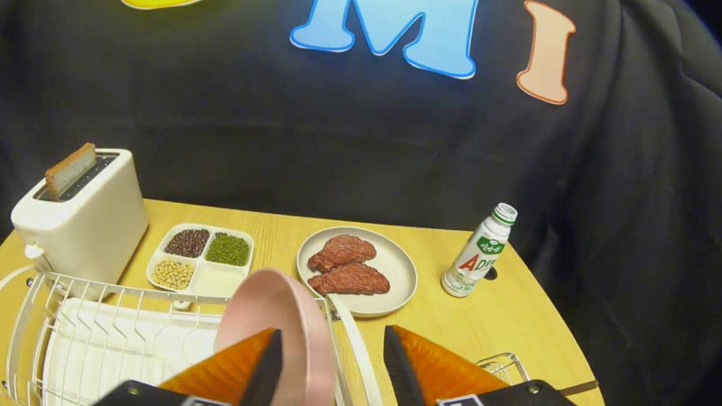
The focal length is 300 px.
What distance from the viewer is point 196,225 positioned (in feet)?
1.59

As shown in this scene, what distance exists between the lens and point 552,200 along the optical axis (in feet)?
2.50

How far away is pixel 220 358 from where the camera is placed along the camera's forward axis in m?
0.10

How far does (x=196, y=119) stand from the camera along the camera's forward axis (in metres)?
0.48

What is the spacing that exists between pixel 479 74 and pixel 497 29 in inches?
5.33

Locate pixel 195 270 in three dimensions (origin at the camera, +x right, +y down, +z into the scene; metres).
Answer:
(-0.250, 0.116, 0.389)

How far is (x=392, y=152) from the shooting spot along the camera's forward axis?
59.7 centimetres

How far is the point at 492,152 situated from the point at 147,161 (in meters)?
0.76

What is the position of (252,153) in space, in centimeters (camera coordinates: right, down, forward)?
(-21.1, -11.2, 54.4)

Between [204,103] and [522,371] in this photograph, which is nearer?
[522,371]

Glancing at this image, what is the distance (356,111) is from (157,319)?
51.9 cm

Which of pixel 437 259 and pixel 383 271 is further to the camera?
pixel 437 259

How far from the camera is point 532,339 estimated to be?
41.7 cm

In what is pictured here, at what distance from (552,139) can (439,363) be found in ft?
2.50

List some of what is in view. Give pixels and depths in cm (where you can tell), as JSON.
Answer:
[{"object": "white toaster", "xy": [82, 219]}, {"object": "wooden table", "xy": [537, 319], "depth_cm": 46.9}, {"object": "wire basket", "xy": [503, 367]}, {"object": "pink plate", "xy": [308, 371]}, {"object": "small bottle", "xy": [478, 251], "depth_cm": 44.5}, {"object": "white wire dish rack", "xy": [114, 328]}]

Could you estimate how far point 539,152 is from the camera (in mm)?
654

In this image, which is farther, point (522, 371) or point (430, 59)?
point (430, 59)

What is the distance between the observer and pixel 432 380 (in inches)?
3.49
